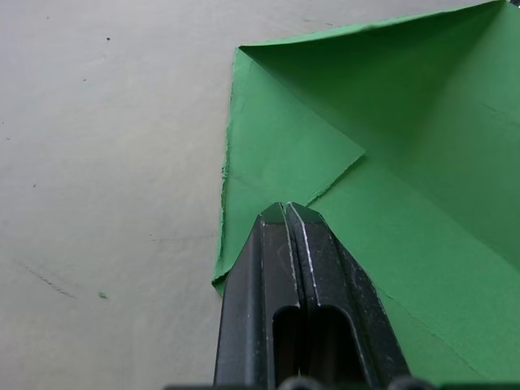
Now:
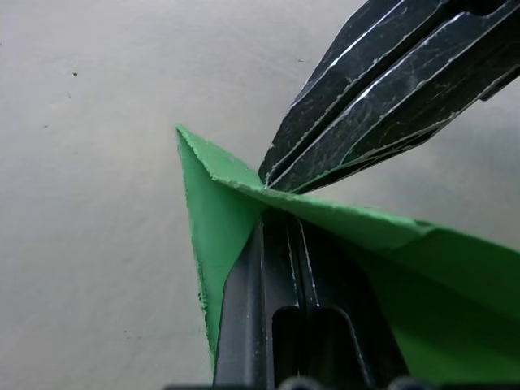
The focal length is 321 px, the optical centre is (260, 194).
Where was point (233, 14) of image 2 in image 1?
out of view
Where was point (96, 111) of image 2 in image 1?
[125, 67]
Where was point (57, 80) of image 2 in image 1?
[92, 44]
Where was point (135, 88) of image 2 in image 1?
[158, 48]
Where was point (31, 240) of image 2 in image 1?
[75, 166]
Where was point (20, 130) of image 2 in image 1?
[64, 84]
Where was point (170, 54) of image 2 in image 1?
[188, 20]
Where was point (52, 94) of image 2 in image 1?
[89, 55]
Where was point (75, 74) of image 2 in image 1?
[108, 38]
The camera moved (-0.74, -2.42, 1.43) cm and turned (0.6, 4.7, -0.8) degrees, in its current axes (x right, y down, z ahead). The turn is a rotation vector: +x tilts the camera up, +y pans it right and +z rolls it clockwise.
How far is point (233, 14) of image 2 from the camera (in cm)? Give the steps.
Same point in image 1: out of view, so can't triangulate
Depth by eye ~ 16.5 cm
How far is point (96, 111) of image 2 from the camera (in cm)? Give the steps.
Same point in image 1: (125, 67)
Lens distortion: small
With the camera's turn undone = (125, 67) rotated by (-0.6, -4.7, 0.8) degrees = (95, 64)
Disparity in y = 64 - 111 = -47 px
Pixels from centre = 64 - 194 = -130 px
Depth = (focal length * move down - pixels from centre * move ahead) / disparity = (321 * (-2.42) - (-130) * 1.43) / (-47) = (-776.82 - (-185.9)) / (-47) = -590.92 / (-47) = 12.6 cm
